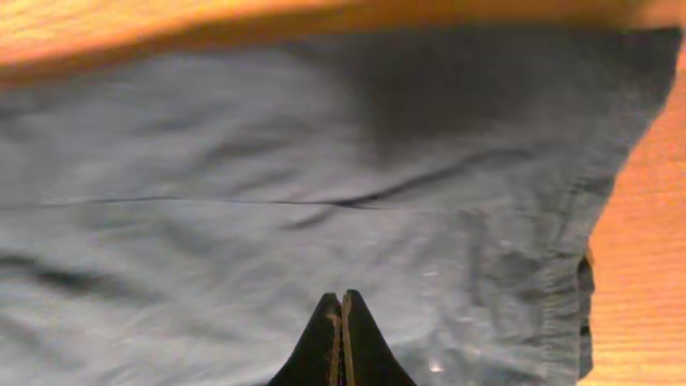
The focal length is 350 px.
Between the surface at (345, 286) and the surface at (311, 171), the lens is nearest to the surface at (311, 171).
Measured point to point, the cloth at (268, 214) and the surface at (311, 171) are 3.5 cm apart.
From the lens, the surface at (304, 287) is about 19.7 cm away.
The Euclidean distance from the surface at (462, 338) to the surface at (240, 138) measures 15.6 cm.
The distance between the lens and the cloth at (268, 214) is 17.8 cm.
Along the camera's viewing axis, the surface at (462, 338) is 18.8 cm out.
